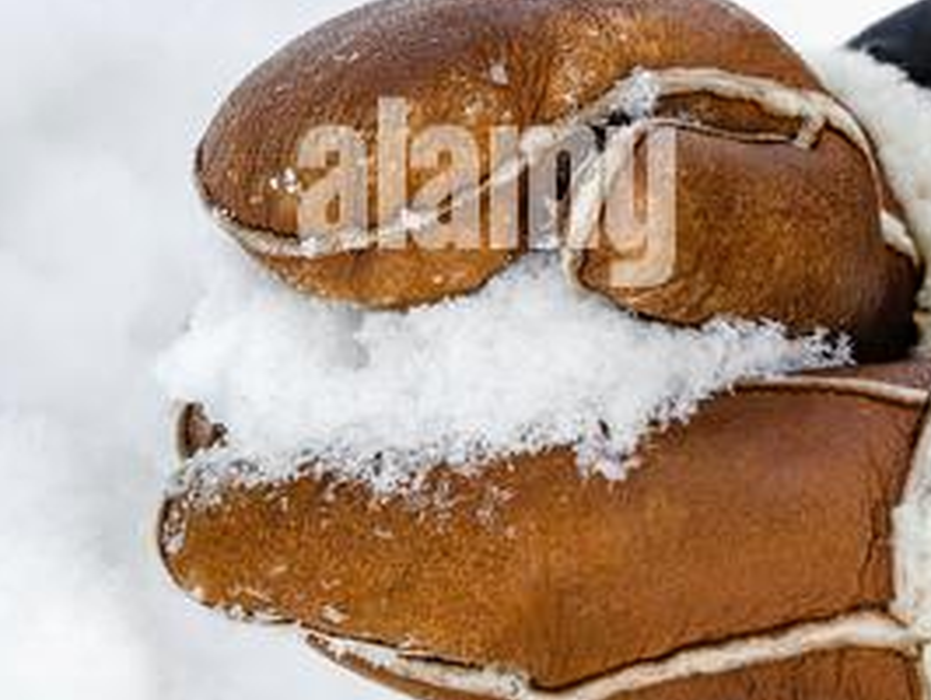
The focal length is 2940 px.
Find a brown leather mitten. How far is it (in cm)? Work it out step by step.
Pixel: (582, 120)
Edges: (218, 120), (890, 197)
Span in pixels = sqrt((890 - 218)**2 + (197 - 120)**2) = 676 px
Actual span ~ 17.0 cm
Depth = focal length * actual span / span in pixels = 2940 * 17.0 / 676 = 73.9 cm
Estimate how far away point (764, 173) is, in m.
0.744
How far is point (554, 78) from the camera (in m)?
0.729
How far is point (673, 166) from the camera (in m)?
0.715
